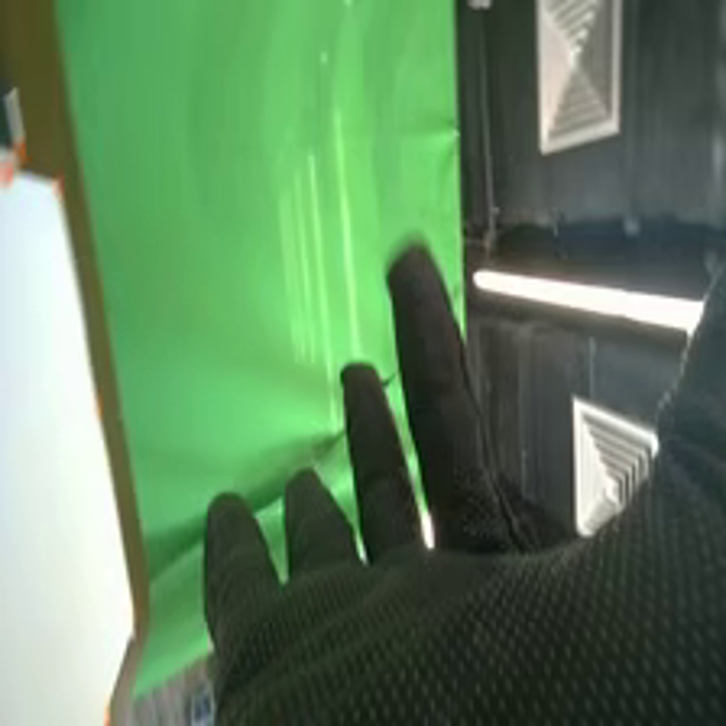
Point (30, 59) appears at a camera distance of 35 cm.
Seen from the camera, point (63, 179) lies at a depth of 38 cm.
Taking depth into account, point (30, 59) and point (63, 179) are 6 cm apart.
